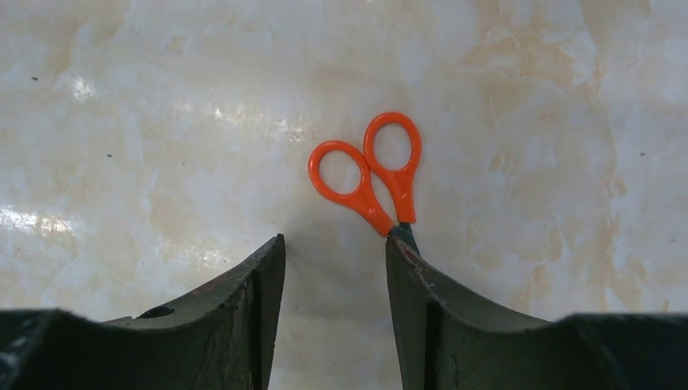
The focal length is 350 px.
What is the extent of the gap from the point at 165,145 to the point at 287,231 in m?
0.06

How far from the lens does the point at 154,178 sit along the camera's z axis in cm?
15.2

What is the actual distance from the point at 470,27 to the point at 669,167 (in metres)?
0.10

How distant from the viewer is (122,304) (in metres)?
0.16

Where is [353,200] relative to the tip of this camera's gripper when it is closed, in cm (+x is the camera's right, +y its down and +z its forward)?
(0.8, -1.9, 0.1)

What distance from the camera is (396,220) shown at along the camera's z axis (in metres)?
0.15

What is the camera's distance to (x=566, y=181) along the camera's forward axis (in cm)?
14.7

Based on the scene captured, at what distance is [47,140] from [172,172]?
5.7 centimetres

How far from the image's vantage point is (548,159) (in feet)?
0.48

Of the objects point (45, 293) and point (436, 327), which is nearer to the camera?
point (436, 327)

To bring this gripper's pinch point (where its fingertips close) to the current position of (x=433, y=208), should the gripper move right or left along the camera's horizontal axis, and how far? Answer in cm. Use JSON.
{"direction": "right", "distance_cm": 4.2}

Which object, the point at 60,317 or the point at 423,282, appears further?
the point at 423,282

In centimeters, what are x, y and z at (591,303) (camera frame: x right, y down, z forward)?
(11.0, 4.7, 15.5)

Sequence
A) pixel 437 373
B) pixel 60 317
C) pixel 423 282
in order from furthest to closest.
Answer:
1. pixel 423 282
2. pixel 437 373
3. pixel 60 317

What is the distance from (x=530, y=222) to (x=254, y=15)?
0.14 meters

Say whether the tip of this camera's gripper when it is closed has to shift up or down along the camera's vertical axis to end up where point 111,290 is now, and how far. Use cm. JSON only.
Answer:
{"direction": "down", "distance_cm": 2.3}

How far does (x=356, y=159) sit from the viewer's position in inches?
5.83

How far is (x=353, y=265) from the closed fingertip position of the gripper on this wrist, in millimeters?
14

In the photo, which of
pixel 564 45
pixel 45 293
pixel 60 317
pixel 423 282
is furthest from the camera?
pixel 45 293

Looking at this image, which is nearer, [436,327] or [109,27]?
[436,327]

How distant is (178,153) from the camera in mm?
150

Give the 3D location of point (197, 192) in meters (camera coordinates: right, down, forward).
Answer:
(-0.064, -0.002, 0.153)

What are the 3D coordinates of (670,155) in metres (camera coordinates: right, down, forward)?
(0.136, -0.017, 0.144)

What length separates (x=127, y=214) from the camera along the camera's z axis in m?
0.15

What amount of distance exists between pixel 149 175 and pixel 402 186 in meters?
0.11

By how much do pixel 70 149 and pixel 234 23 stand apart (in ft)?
0.30

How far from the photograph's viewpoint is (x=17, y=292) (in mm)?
162
